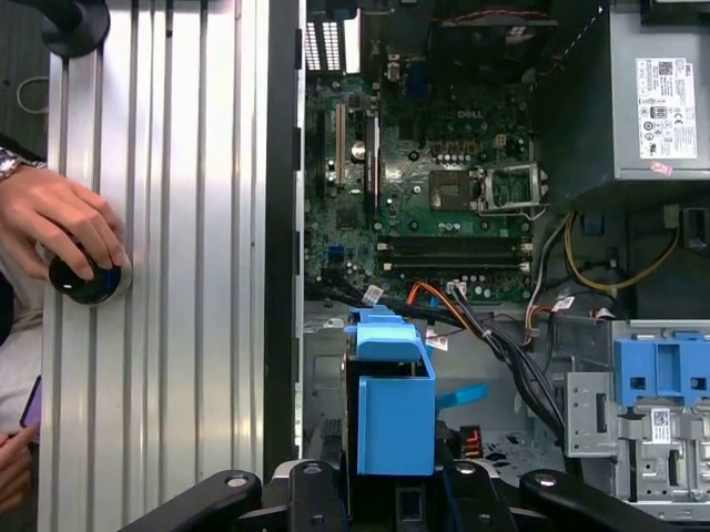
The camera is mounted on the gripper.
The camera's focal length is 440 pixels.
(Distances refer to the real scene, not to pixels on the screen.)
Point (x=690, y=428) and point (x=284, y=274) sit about 31 centimetres from each other.
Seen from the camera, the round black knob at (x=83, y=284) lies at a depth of 44 centimetres.
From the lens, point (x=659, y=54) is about 33 centimetres away.
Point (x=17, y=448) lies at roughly 62 centimetres from the camera.
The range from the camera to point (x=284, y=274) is 31 centimetres.
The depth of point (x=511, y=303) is 47 centimetres.
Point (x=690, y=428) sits 31 centimetres from the camera.
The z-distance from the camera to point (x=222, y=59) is 50 centimetres.
